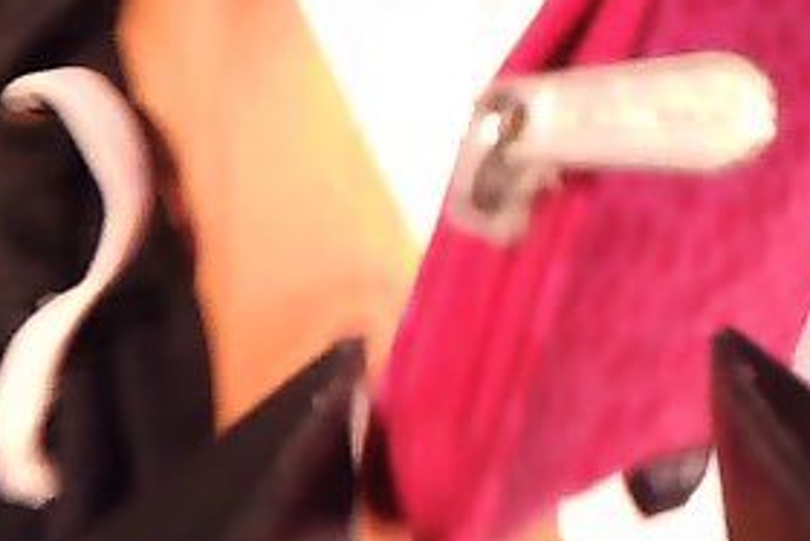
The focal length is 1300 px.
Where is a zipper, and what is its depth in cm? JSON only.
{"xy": [698, 111], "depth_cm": 10.7}
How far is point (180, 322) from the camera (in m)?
0.307
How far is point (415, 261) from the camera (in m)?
0.284
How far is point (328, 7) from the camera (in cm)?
30.6
